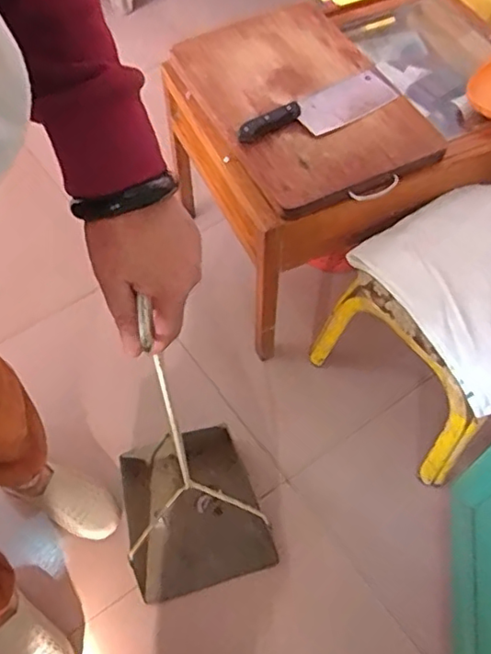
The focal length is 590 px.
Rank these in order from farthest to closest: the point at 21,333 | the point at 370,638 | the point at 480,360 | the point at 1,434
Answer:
the point at 21,333 > the point at 370,638 > the point at 480,360 > the point at 1,434

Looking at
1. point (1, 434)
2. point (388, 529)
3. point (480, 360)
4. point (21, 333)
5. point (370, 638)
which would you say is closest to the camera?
point (1, 434)

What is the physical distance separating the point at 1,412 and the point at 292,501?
0.551 metres

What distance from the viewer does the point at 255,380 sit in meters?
1.194

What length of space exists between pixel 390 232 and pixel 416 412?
15.43 inches

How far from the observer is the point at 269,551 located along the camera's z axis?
0.997m

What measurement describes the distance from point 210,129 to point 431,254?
0.405 metres

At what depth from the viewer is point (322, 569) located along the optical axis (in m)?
1.004

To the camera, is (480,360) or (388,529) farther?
(388,529)

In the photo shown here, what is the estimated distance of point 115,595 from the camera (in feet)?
3.237

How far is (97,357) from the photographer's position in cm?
120.3

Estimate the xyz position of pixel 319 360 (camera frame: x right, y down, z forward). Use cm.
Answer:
(14.4, 6.7, 116.4)

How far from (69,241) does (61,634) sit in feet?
2.445

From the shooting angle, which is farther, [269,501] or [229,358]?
[229,358]

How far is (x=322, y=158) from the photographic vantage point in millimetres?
932

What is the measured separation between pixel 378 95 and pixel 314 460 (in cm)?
64.7

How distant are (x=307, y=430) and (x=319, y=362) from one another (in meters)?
0.136

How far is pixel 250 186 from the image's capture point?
932mm

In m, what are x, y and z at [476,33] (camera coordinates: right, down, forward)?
(0.412, -0.523, 1.110)

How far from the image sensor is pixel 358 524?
1043 mm

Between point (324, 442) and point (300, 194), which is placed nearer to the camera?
point (300, 194)

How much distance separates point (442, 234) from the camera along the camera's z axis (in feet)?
3.102

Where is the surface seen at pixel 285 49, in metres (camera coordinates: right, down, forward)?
(0.069, -0.486, 1.071)
